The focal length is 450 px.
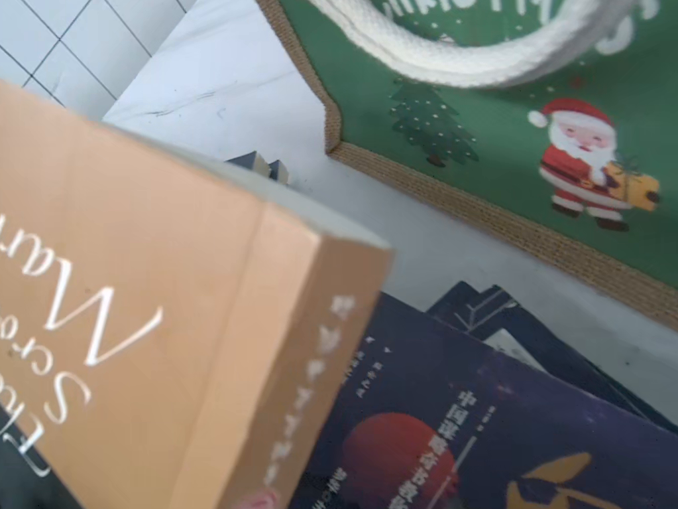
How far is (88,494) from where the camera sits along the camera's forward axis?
6.8cm

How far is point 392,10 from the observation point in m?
0.21

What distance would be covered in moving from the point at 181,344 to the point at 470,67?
5.35 inches

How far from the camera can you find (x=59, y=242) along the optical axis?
0.07m

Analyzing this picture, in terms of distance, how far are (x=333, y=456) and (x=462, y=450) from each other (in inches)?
1.71

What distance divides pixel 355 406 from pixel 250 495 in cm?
11.6

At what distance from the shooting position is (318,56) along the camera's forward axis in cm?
26.9

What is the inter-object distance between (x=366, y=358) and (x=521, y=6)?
0.12m

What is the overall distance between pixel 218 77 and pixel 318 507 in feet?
1.43

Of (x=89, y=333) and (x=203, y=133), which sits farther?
(x=203, y=133)

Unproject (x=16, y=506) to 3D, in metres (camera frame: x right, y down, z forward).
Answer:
(-0.067, 0.050, 0.078)

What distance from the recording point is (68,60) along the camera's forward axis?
55.3cm

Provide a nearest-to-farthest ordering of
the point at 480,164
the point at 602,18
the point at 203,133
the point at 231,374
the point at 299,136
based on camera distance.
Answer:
the point at 231,374
the point at 602,18
the point at 480,164
the point at 299,136
the point at 203,133

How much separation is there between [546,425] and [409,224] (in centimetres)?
15.3

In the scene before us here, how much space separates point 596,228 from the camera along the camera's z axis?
228mm

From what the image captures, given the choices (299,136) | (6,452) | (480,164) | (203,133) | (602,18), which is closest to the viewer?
(6,452)

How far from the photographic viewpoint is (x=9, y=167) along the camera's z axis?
0.07 metres

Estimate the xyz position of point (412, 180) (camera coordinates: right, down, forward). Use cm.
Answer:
(4.0, -4.2, 29.2)

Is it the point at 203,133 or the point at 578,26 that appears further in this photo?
the point at 203,133

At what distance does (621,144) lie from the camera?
186mm

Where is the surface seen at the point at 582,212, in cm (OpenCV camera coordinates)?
(9.9, -1.6, 22.8)

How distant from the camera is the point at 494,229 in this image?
0.26 metres

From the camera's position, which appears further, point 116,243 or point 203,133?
point 203,133
